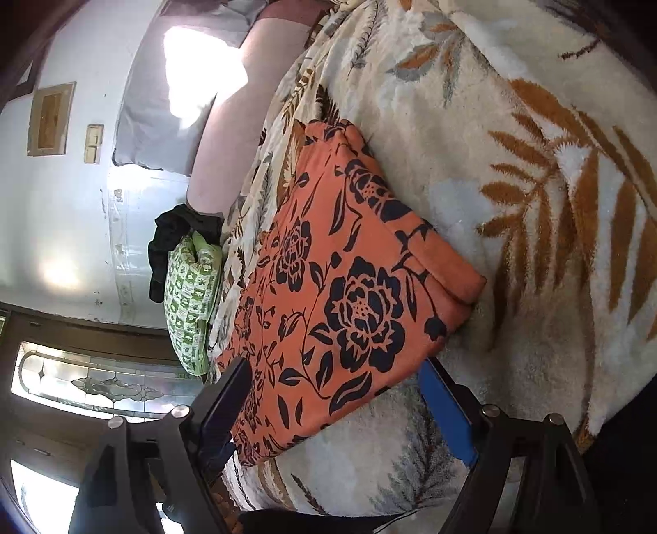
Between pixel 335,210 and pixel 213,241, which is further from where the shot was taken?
Pixel 213,241
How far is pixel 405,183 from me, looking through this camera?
16.2 centimeters
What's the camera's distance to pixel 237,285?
56.3 centimeters
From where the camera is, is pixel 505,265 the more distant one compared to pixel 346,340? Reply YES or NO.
NO
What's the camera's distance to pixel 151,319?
121.9 centimeters
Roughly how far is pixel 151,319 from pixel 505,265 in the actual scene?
163.3 centimeters
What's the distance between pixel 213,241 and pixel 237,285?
28.0 centimeters
